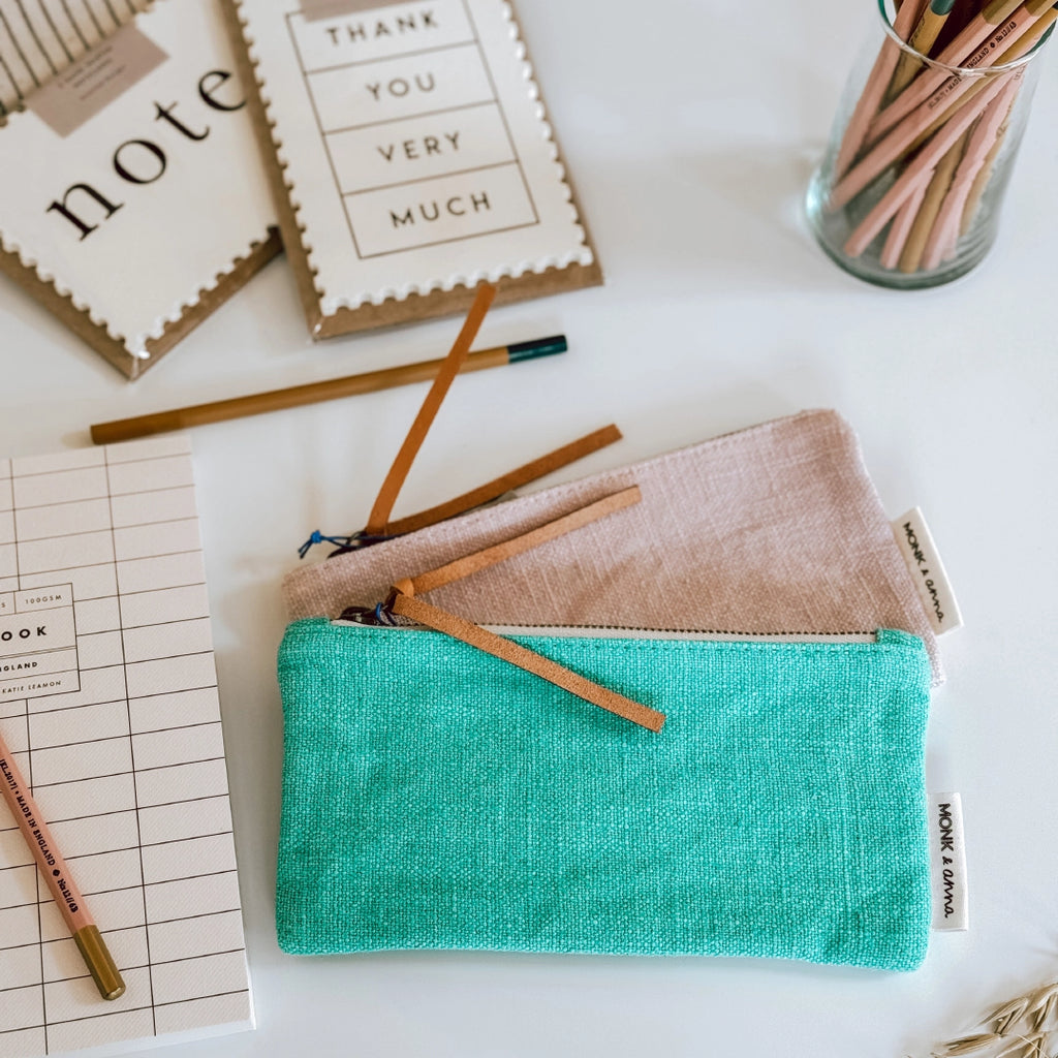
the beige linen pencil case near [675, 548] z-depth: 61.5 cm
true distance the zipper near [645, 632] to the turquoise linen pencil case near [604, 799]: 5.6 cm
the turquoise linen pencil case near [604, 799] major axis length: 20.8 cm
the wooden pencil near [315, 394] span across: 0.6 cm
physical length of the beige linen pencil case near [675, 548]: 21.2 cm
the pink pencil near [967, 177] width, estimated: 0.7 cm
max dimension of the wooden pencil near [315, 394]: 17.5 cm
